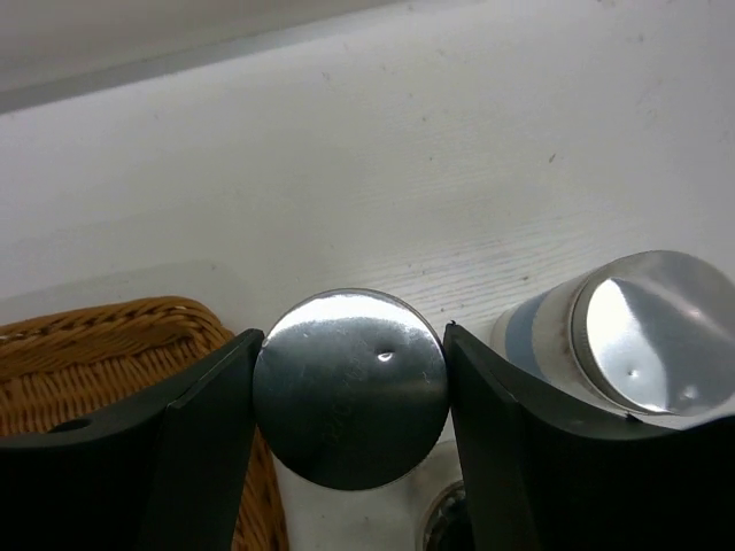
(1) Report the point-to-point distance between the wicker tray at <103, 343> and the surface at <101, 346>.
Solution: That's roughly 5 mm.
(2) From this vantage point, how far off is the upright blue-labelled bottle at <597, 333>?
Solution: The camera is 156 mm from the upright blue-labelled bottle at <597, 333>.
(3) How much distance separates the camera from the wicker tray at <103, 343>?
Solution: I'd estimate 276 mm.
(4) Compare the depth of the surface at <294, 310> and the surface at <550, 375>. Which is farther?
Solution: I think the surface at <550, 375>.
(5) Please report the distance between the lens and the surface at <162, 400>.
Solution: 88 mm, roughly.
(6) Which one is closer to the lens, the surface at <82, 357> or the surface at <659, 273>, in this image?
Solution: Looks like the surface at <659, 273>.
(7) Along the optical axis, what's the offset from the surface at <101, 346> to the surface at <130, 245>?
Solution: Roughly 48 mm.
